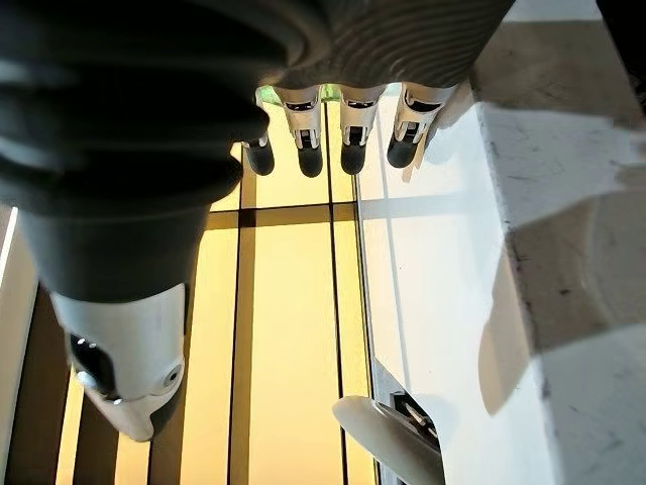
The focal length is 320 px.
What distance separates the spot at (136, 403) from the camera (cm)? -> That's 8.3 centimeters.
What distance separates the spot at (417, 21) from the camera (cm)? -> That's 6.5 centimeters.
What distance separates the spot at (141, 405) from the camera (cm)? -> That's 8.4 centimeters.
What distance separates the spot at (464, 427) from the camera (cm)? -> That's 11.9 centimeters.
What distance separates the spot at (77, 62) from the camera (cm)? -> That's 4.5 centimeters.
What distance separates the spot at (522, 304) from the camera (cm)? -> That's 7.0 centimeters.
